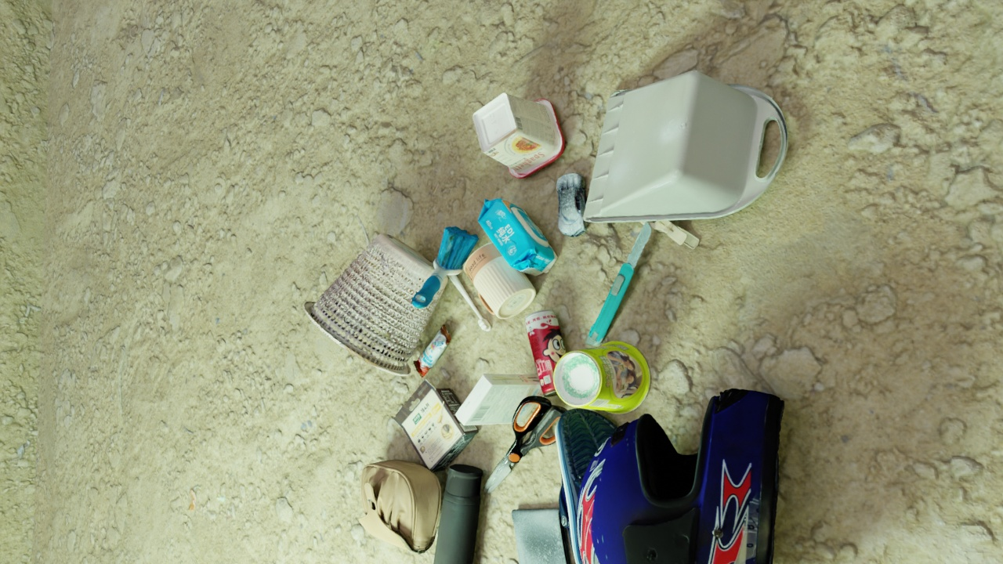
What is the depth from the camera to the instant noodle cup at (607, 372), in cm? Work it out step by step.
Edge pixels: (553, 377), (650, 377)
Real size parallel to the image plane ≈ 14.3 cm
Apparent size = 650 - 553 = 97 px
Focal length ≈ 720 px
Distance from the camera = focal length × real size / apparent size = 720 × 14.3 / 97 = 106.1 cm
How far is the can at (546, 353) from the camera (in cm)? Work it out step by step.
Edge pixels: (534, 312), (554, 393)
Real size parallel to the image plane ≈ 13.3 cm
Apparent size = √((554 - 534)² + (393 - 312)²) = 83 px
Distance from the camera = focal length × real size / apparent size = 720 × 13.3 / 83 = 115.4 cm
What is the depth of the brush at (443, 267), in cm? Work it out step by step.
Edge pixels: (459, 228), (421, 309)
Real size parallel to the image plane ≈ 14.5 cm
Apparent size = √((459 - 421)² + (309 - 228)²) = 89 px
Distance from the camera = focal length × real size / apparent size = 720 × 14.5 / 89 = 117.3 cm
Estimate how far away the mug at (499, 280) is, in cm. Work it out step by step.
Edge pixels: (469, 255), (524, 310)
Real size parallel to the image plane ≈ 13.2 cm
Apparent size = √((524 - 469)² + (310 - 255)²) = 78 px
Distance from the camera = focal length × real size / apparent size = 720 × 13.2 / 78 = 121.8 cm
